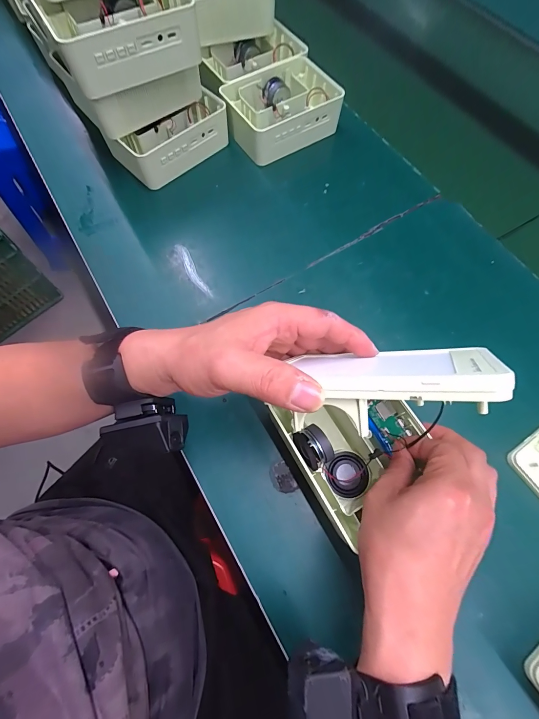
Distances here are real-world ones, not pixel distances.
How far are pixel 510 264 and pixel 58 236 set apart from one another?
1313mm

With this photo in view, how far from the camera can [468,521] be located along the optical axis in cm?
18.7

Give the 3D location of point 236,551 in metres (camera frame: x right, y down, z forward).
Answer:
(-0.029, 0.167, 0.273)

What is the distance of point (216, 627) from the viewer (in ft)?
1.260

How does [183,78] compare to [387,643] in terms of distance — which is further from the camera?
[183,78]

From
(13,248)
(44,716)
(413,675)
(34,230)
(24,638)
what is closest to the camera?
(413,675)

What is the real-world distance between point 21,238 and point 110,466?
1.330m

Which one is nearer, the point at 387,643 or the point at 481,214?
the point at 387,643

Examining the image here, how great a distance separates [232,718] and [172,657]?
0.133m

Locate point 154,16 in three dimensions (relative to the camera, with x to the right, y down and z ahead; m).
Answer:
(-0.112, -0.333, 0.305)

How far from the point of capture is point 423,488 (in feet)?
0.653

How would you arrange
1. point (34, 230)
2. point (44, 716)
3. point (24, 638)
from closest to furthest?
1. point (44, 716)
2. point (24, 638)
3. point (34, 230)

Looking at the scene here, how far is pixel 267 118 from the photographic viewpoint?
427mm

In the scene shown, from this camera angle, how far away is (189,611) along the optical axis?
0.339m

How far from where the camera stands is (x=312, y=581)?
0.865 ft

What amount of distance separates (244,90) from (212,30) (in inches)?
3.34

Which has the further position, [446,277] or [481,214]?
[481,214]

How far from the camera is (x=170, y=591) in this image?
31.8cm

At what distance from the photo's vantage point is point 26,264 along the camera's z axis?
102.1cm

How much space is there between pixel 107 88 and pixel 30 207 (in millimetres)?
954

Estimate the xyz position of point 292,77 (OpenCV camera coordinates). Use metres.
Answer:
(0.032, -0.392, 0.436)

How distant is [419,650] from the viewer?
172 mm

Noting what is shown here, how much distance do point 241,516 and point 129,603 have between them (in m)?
0.128
